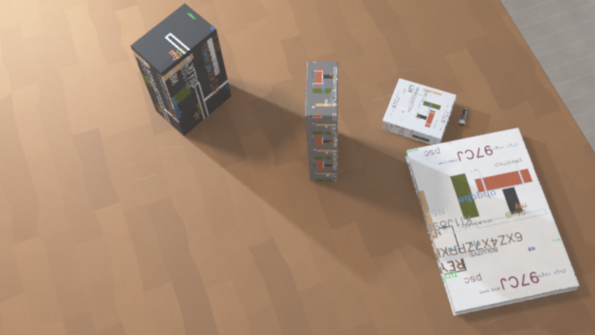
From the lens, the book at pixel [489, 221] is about one hundred five centimetres away.
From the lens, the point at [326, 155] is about one hundred four centimetres away.
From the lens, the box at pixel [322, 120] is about ninety-six centimetres away.
